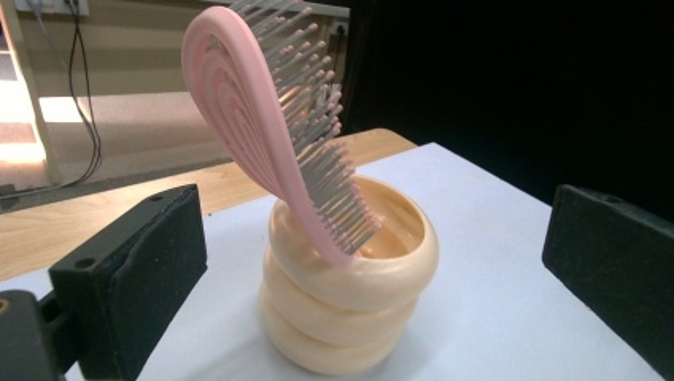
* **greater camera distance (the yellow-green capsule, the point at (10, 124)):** Not in frame
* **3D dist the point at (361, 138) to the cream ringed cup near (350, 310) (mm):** 404
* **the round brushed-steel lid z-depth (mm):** No round brushed-steel lid in this image
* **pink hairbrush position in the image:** (272, 134)
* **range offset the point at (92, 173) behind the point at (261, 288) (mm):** 1136
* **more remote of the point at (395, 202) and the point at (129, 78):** point at (129, 78)
